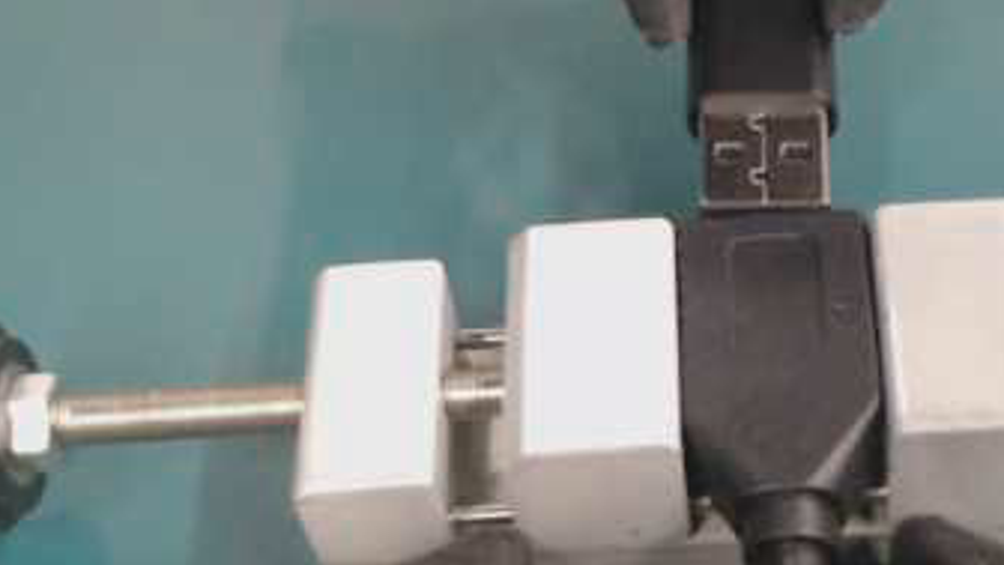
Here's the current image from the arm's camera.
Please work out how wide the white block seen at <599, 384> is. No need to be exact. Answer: 13 mm
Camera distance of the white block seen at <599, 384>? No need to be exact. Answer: 137 mm
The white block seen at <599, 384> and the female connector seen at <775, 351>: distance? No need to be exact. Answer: 15 mm
